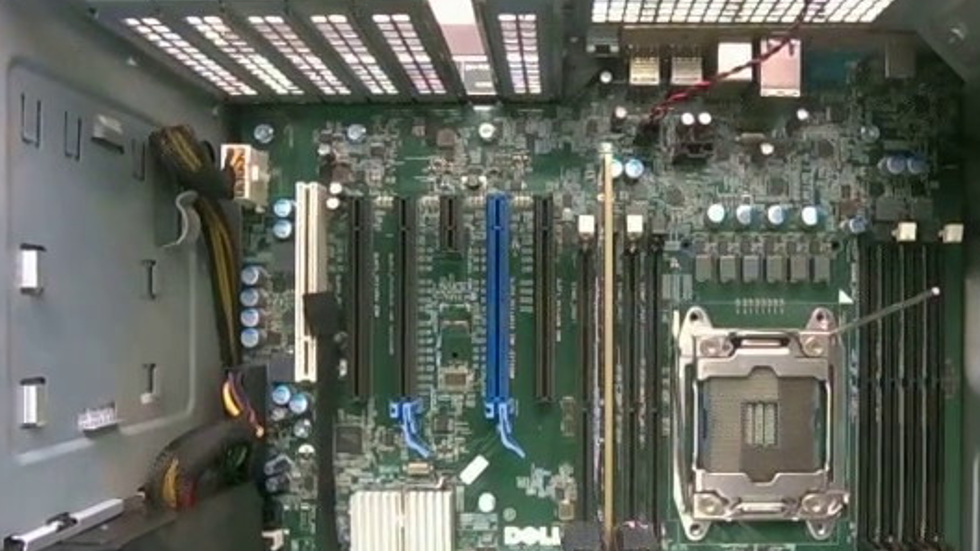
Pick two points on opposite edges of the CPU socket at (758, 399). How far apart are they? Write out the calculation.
Real span ≈ 8.3 cm
Edge pixels: (757, 332), (760, 521)
Span in the image = √((760 − 757)² + (521 − 332)²) = 189 px
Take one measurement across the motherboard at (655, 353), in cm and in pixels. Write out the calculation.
Real span ≈ 31.0 cm
Edge pixels: (263, 363), (960, 346)
Span in the image = √((960 − 263)² + (363 − 346)²) = 697 px
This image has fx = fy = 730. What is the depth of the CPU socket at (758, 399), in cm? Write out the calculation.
Distance = focal length × real span / span in the image = 730 × 8.3 / 189 = 32.1 cm
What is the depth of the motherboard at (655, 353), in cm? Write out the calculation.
Distance = focal length × real span / span in the image = 730 × 31.0 / 697 = 32.5 cm
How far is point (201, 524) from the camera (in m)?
0.254
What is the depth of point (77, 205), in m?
0.227
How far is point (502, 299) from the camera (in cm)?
32.1
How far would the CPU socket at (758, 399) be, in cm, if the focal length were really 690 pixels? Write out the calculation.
Distance = focal length × real span / span in the image = 690 × 8.3 / 189 = 30.3 cm
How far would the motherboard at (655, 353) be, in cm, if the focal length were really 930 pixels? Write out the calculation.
Distance = focal length × real span / span in the image = 930 × 31.0 / 697 = 41.4 cm
